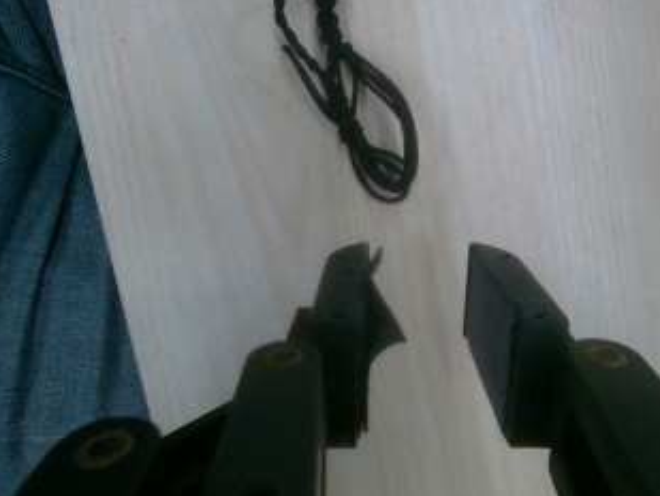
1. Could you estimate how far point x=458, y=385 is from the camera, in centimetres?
Approximately 15.3 centimetres.
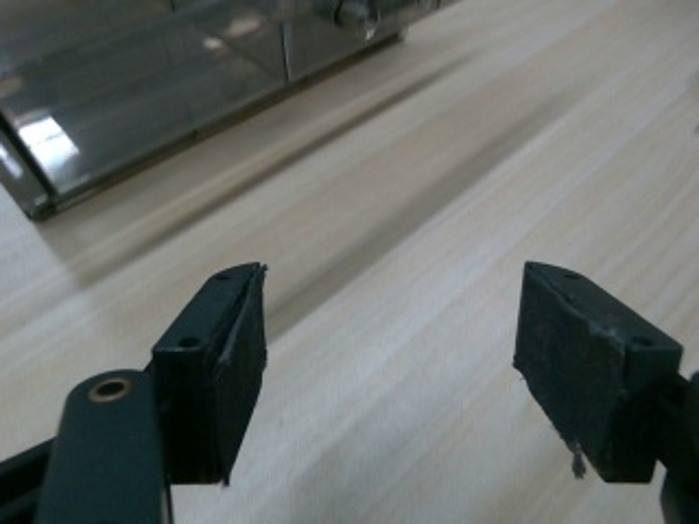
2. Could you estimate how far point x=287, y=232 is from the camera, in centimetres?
Approximately 19.8 centimetres.
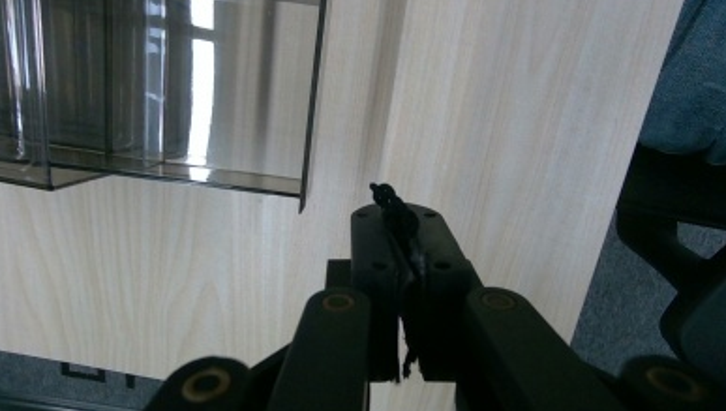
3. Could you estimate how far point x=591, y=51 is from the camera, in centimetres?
Approximately 22.2 centimetres.
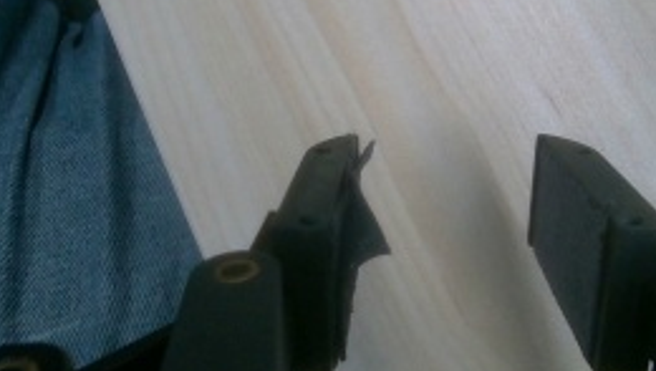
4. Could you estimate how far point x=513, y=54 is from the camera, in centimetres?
Approximately 13.4 centimetres.
